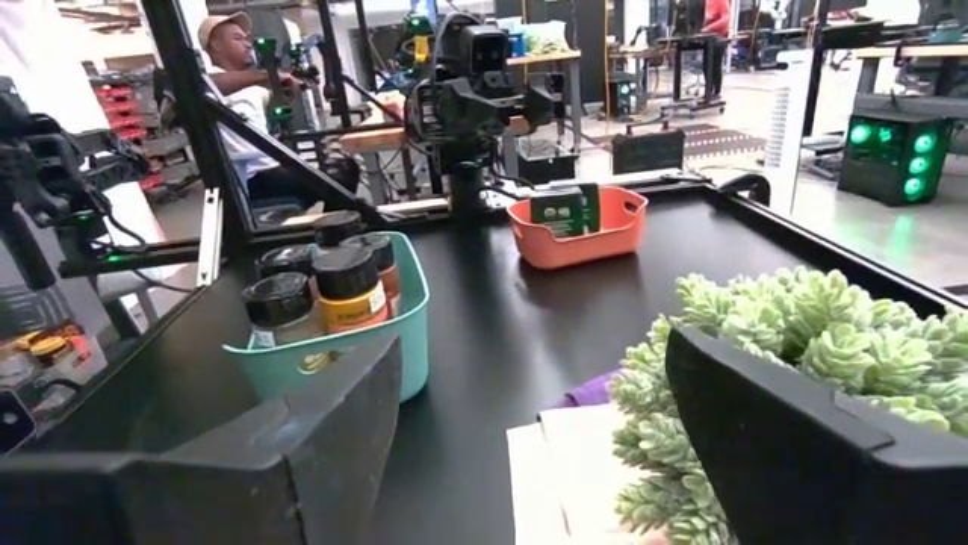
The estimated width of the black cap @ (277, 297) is 4.4cm.
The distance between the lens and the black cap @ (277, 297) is 33.7cm.
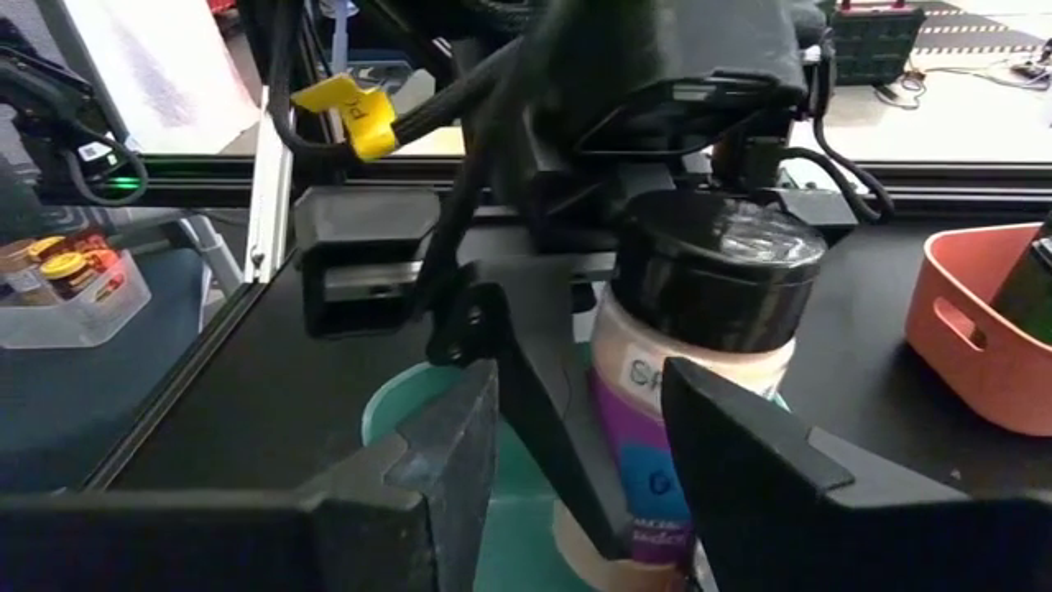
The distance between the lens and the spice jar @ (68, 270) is 73.7cm.
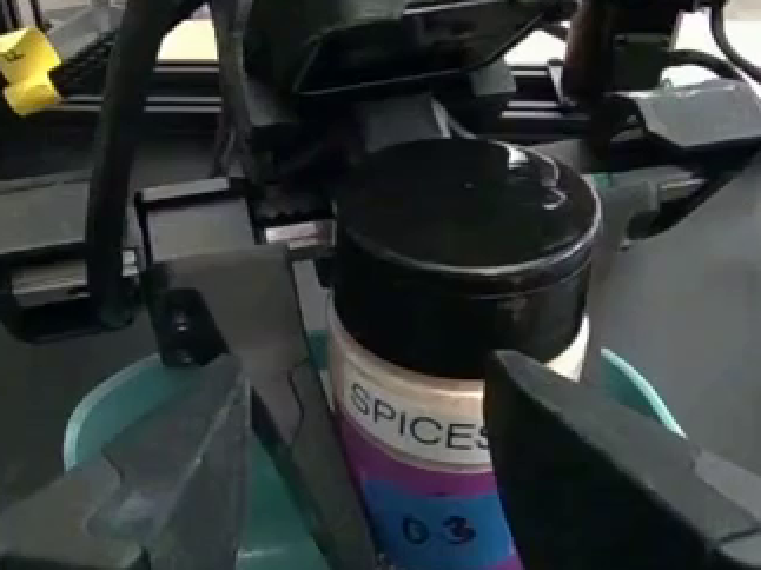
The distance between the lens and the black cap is 12.8cm.
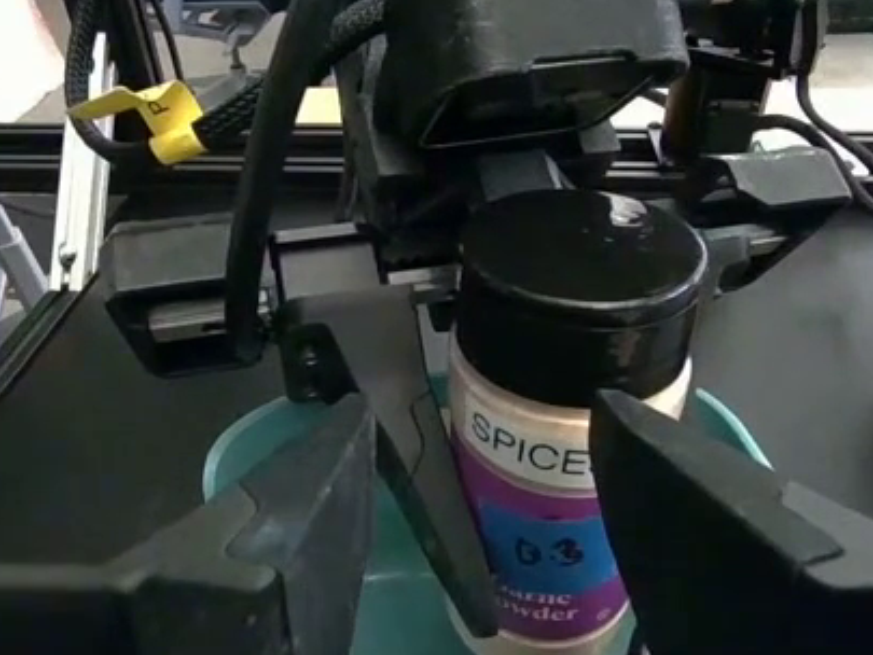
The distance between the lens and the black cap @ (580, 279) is 12.2cm.
